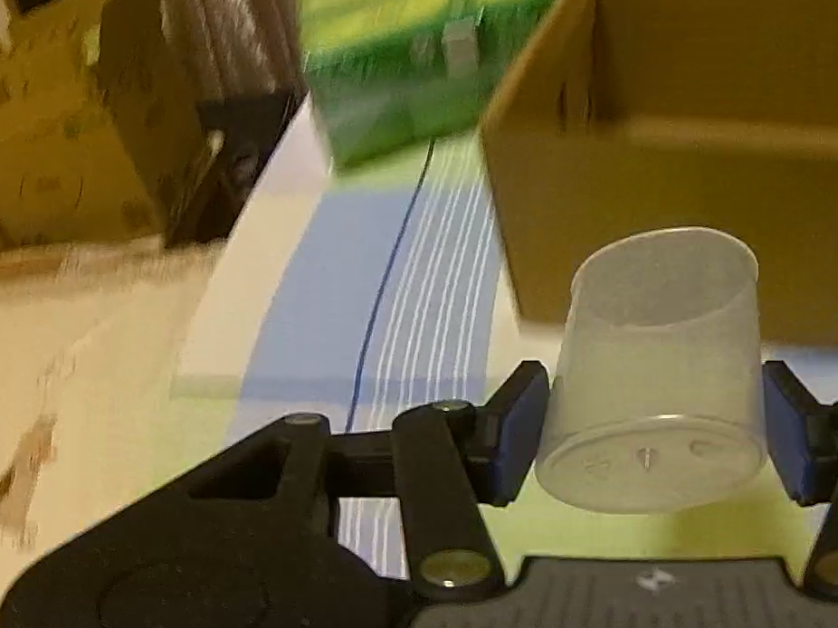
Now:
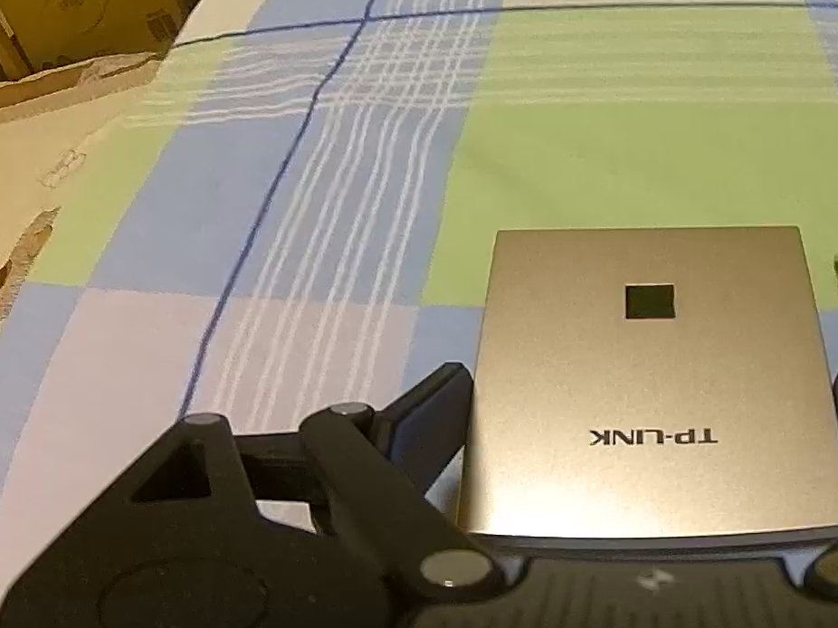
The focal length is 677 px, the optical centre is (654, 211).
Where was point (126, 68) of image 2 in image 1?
[104, 263]
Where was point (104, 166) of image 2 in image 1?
hidden
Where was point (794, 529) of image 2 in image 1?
out of view
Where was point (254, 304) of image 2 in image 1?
out of view
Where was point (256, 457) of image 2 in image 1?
on the gripper
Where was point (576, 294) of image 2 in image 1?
out of view
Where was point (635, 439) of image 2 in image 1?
out of view
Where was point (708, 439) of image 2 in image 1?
out of view
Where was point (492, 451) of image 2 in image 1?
out of view
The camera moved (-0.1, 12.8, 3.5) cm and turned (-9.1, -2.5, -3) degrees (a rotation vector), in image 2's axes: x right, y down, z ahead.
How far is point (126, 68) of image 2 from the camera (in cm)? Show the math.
Same point in image 1: (104, 263)
Lens distortion: too large to triangulate
Depth ≈ 78.6 cm
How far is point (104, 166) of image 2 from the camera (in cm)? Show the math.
Same point in image 1: hidden, so can't triangulate
Depth ≈ 23.6 cm
